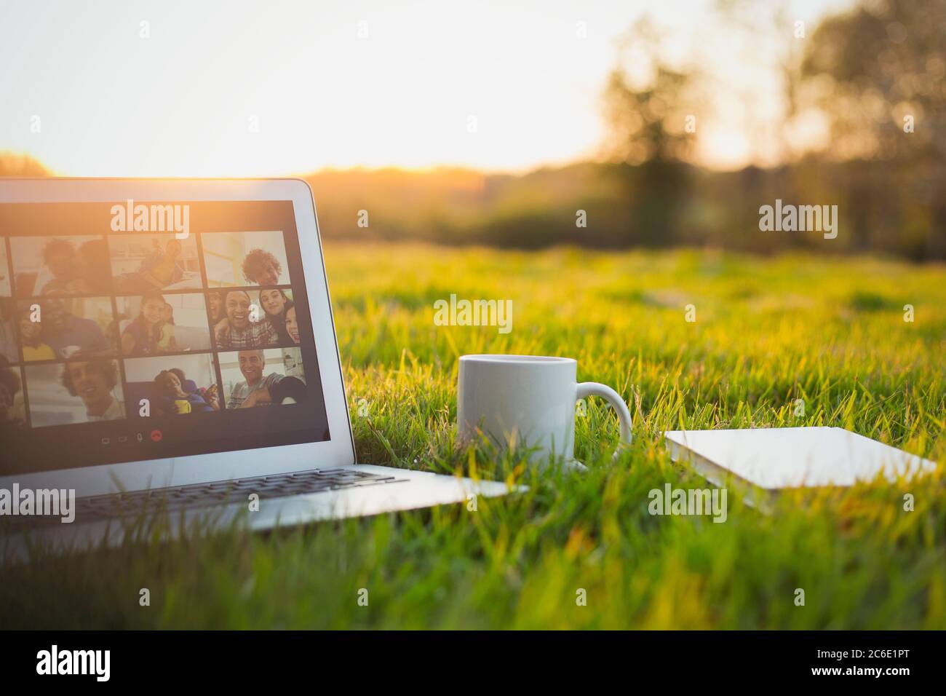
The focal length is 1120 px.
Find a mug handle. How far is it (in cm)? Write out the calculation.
Location: (612, 402)
Edges: (587, 381), (630, 443)
Apparent size = √((630 − 587)² + (443 − 381)²) = 75 px
Real size ≈ 5.4 cm
Distance from the camera = focal length × real size / apparent size = 1120 × 5.4 / 75 = 80.6 cm
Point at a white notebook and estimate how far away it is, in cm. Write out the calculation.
Location: (793, 457)
Edges: (670, 450), (935, 465)
Apparent size = √((935 − 670)² + (465 − 450)²) = 265 px
Real size ≈ 17.7 cm
Distance from the camera = focal length × real size / apparent size = 1120 × 17.7 / 265 = 74.8 cm
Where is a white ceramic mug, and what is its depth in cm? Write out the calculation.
Location: (527, 402)
Edges: (459, 391), (629, 419)
Apparent size = √((629 − 459)² + (419 − 391)²) = 172 px
Real size ≈ 12.0 cm
Distance from the camera = focal length × real size / apparent size = 1120 × 12.0 / 172 = 78.1 cm
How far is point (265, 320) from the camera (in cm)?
77.7
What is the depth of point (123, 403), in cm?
72.4
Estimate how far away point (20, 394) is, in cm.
69.8
